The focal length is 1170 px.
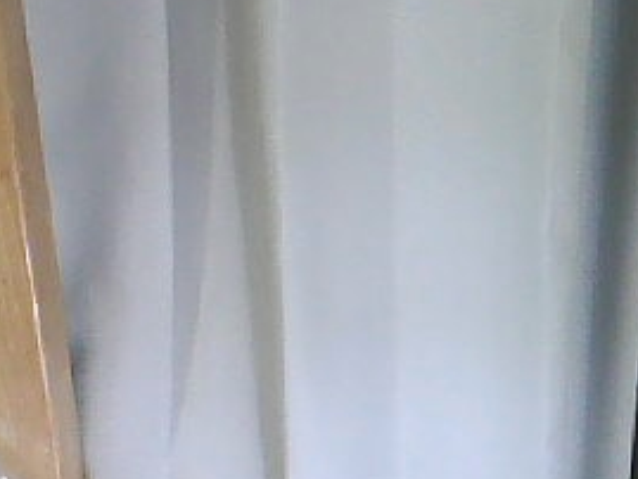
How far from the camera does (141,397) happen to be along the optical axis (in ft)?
3.165

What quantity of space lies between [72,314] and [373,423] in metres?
0.258

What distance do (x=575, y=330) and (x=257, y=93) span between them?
0.326 meters

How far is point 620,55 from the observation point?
95.5 centimetres

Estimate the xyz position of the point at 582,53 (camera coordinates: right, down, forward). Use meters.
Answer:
(0.191, -0.134, 0.856)

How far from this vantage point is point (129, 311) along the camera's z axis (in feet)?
3.110

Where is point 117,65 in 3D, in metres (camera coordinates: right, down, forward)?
(-0.151, -0.131, 0.899)

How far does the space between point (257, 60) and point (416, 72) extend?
124mm

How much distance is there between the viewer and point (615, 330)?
1054 mm

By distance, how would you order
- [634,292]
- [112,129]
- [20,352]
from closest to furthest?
[20,352]
[112,129]
[634,292]

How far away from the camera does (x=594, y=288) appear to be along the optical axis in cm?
103.3

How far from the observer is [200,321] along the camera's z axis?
0.952m

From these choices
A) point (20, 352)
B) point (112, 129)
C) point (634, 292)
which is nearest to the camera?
point (20, 352)

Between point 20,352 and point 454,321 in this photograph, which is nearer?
point 20,352

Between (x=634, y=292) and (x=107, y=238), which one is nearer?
(x=107, y=238)

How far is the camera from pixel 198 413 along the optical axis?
96.7 centimetres

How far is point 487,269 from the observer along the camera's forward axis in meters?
0.917

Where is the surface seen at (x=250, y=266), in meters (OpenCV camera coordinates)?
(-0.052, 0.022, 0.905)

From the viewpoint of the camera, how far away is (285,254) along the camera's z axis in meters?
0.866

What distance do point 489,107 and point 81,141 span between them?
12.20 inches

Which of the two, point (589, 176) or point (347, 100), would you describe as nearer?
point (347, 100)

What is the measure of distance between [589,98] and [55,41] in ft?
1.337

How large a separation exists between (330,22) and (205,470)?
38.5 cm
